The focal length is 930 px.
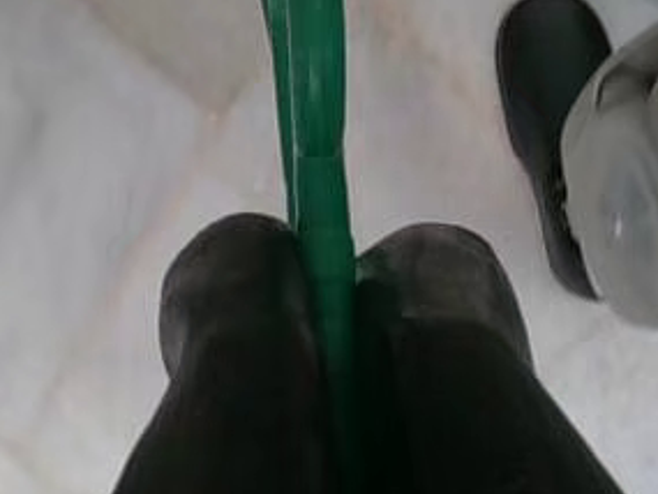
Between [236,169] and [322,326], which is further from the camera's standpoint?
[236,169]

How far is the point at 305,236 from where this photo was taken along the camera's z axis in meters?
0.09

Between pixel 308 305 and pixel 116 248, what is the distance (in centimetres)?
57.1

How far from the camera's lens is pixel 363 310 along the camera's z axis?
3.31 inches

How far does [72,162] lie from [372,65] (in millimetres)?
212

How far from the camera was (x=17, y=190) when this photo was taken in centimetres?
63.2

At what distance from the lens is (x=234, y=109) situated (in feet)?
2.00

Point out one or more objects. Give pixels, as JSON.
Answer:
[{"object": "green hanger", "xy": [301, 24]}]

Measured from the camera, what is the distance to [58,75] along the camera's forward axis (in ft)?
2.02

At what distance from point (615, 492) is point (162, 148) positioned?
57.3cm

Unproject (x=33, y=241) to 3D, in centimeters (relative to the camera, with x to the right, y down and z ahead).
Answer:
(-20.6, -0.5, 63.7)

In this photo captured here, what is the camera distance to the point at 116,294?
2.097 ft

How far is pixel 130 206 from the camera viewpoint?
2.060 feet

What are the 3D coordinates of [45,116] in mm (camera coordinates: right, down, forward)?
(-194, -89, 622)

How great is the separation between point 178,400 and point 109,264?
58.3 cm

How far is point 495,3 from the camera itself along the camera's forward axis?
0.58 meters
